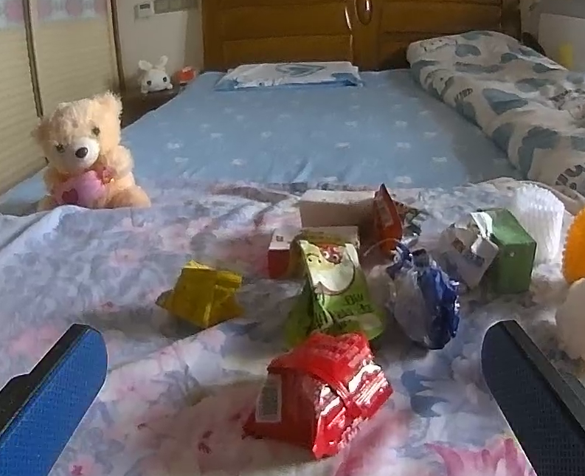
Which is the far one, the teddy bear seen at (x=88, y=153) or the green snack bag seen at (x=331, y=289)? Given the teddy bear seen at (x=88, y=153) and the green snack bag seen at (x=331, y=289), the farther one from the lens is the teddy bear.
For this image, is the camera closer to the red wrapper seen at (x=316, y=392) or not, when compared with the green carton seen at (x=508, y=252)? Yes.
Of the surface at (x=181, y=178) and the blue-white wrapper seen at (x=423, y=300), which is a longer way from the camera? From the camera's viewpoint, the farther of the surface at (x=181, y=178) and the blue-white wrapper seen at (x=423, y=300) is the surface at (x=181, y=178).
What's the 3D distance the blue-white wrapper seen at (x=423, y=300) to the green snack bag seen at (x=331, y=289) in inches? As the crow flies, the blue-white wrapper seen at (x=423, y=300) to the green snack bag seen at (x=331, y=289) is 2.9 inches.
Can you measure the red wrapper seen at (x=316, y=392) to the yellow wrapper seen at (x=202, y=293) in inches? In the real scene, the red wrapper seen at (x=316, y=392) and the yellow wrapper seen at (x=202, y=293) are separated by 5.6 inches, point to point.
